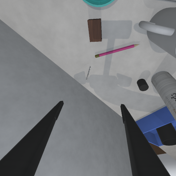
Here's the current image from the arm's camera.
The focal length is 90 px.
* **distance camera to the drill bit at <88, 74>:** 284 mm
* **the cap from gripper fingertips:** 184 mm
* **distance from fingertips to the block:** 147 mm
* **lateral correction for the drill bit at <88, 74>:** Left 30 mm
